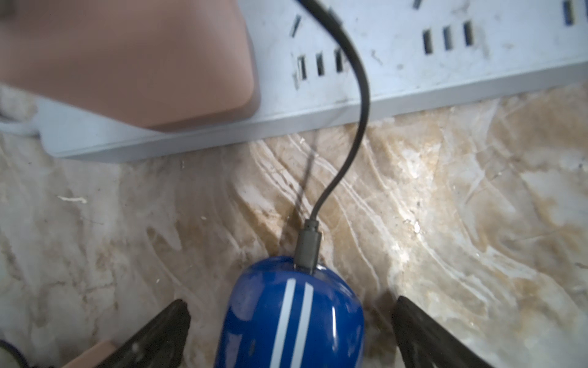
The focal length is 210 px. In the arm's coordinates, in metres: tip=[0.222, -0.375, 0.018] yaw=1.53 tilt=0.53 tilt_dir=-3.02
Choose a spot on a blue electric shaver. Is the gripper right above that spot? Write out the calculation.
Blue electric shaver: at (292, 318)
Spot straight below the gripper: (290, 308)
Gap right in the image ≈ 0.004 m
Gap up in the image ≈ 0.009 m (measured in the arm's xy plane; from this camera angle, the point appears below the landing spot)
Image right, in the arm's axes = (cos(yaw), sin(yaw)) = (cos(1.53), sin(1.53)) = (0.041, 0.999)
Image up, in the arm's axes = (-sin(yaw), cos(yaw)) = (-0.999, 0.041)
Move = gap right * image right + gap up * image up = 0.004 * (0.041, 0.999) + 0.009 * (-0.999, 0.041) = (-0.009, 0.004) m
New position = tip + move = (0.222, -0.375) + (-0.009, 0.004) = (0.213, -0.371) m
Length of the move = sqrt((-0.009)^2 + 0.004^2) = 0.010 m
Lined up (within 0.02 m)? 0.010 < 0.02, so yes
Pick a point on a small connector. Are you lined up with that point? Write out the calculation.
Small connector: at (307, 249)
Spot straight below the gripper: (290, 308)
Gap right in the image ≈ 0.008 m
Gap up in the image ≈ 0.028 m
Image right, in the arm's axes = (cos(yaw), sin(yaw)) = (cos(1.53), sin(1.53)) = (0.041, 0.999)
Image up, in the arm's axes = (-sin(yaw), cos(yaw)) = (-0.999, 0.041)
Move = gap right * image right + gap up * image up = 0.008 * (0.041, 0.999) + 0.028 * (-0.999, 0.041) = (-0.028, 0.009) m
New position = tip + move = (0.222, -0.375) + (-0.028, 0.009) = (0.194, -0.366) m
Length of the move = sqrt((-0.028)^2 + 0.009^2) = 0.029 m
Lined up (within 0.02 m)? 0.029 >= 0.02, so no
